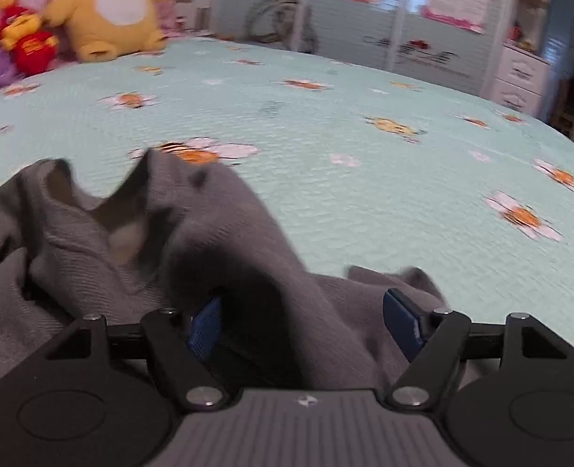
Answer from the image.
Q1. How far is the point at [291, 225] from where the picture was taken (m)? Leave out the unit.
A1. 0.364

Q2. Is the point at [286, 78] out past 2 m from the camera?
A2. no

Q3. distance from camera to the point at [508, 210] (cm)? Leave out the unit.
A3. 46.4

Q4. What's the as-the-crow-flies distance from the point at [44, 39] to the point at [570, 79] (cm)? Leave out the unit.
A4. 509.3

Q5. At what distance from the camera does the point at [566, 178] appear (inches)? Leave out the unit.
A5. 25.7

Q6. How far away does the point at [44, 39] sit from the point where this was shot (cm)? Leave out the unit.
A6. 80.1

